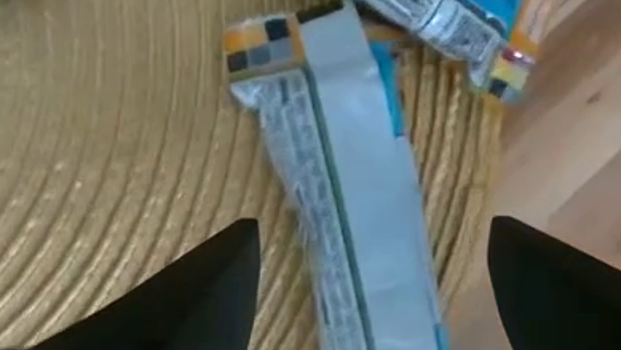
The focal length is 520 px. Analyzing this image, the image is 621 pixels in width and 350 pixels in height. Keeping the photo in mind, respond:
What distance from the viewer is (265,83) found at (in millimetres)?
114

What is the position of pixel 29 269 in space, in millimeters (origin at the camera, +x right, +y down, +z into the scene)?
(-63, 21, 118)

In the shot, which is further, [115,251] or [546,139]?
[546,139]

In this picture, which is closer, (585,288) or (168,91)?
(585,288)

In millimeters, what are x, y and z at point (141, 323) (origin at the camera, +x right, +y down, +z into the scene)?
(-20, 18, 64)

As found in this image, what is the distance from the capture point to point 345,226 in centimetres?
11.2

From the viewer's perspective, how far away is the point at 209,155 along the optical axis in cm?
12.2

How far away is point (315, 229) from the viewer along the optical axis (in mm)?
116

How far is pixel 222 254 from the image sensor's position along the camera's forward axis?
3.35 inches

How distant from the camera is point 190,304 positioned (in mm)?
69

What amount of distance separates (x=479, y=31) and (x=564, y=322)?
6.7 centimetres

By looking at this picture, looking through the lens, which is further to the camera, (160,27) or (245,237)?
(160,27)

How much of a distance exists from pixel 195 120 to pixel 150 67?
0.015m

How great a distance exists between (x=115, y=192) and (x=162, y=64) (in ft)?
0.101

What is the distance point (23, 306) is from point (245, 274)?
0.062m

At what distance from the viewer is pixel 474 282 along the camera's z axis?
151 millimetres

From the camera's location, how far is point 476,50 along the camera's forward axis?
0.117 metres

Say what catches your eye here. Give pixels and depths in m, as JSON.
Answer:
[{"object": "silver-blue bar", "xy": [350, 202], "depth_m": 0.111}]
